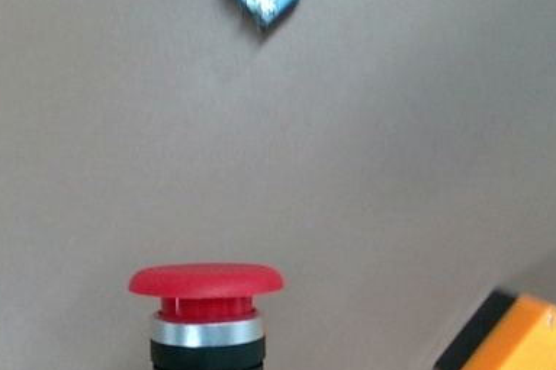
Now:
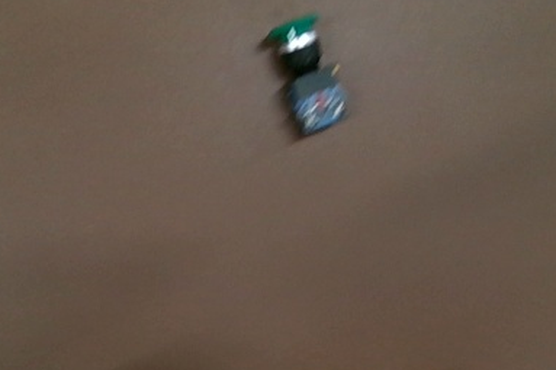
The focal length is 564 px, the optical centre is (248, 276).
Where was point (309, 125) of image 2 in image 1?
[268, 14]
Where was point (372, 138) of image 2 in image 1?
[354, 1]
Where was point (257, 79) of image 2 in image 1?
out of view
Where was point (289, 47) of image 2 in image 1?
out of view
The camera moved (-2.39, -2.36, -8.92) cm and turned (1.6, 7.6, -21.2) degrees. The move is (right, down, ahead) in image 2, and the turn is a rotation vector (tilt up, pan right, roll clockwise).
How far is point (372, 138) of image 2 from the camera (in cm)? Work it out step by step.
In image 1: (354, 1)
Lens distortion: small
Without the rotation = (354, 1) rotated by (-1.6, -7.6, 21.2) degrees = (364, 68)
Disparity in y = 68 - 138 = -70 px
Pixels from centre = 68 - 276 = -208 px
Depth = (focal length · move down - pixels from centre · move ahead) / disparity = (564 · (-2.36) - (-208) · (-8.92)) / (-70) = (-1331.04 - 1855.36) / (-70) = -3186.4 / (-70) = 45.5 cm
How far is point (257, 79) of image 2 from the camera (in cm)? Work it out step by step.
In image 1: out of view, so can't triangulate
Depth ≈ 42.6 cm
